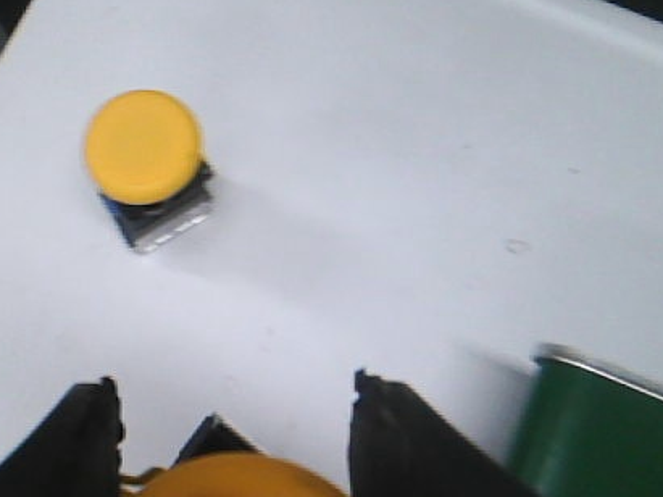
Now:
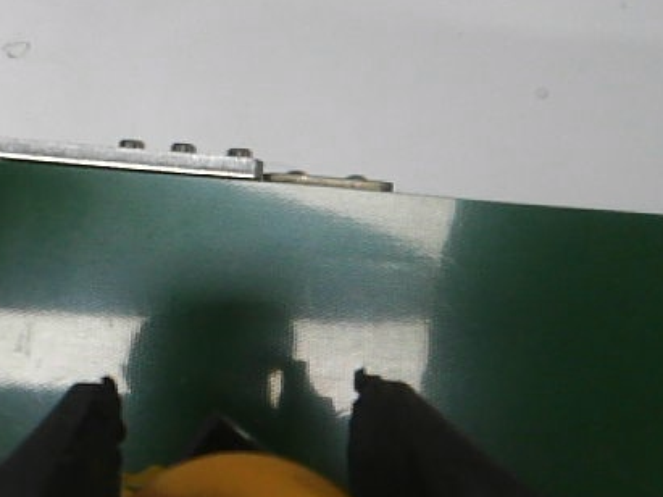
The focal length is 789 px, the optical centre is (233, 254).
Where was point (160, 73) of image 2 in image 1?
[635, 305]
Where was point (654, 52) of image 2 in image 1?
out of view
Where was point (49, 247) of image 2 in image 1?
[625, 465]
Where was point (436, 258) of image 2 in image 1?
out of view
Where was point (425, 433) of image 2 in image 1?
on the gripper
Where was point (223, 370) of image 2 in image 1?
out of view
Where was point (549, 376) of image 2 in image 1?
out of view
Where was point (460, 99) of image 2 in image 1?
out of view
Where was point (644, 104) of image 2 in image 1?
out of view
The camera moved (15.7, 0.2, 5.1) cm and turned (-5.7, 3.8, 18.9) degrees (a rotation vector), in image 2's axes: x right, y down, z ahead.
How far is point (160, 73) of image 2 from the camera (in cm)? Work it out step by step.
Same point in image 1: (635, 305)
Lens distortion: small
With the camera's turn undone = (635, 305) rotated by (5.7, -3.8, -18.9) degrees = (557, 106)
Disparity in x = 557 − 160 = 397 px
Pixels from centre = 557 − 233 = 324 px
Depth = (focal length × move right − pixels from centre × move ahead) / disparity = (789 × 15.7 − 324 × 5.1) / 397 = (12387.3 − 1652.4) / 397 = 10734.9 / 397 = 27.0 cm
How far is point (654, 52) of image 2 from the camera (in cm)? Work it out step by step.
Same point in image 1: out of view, so can't triangulate
Estimated depth ≈ 27.5 cm
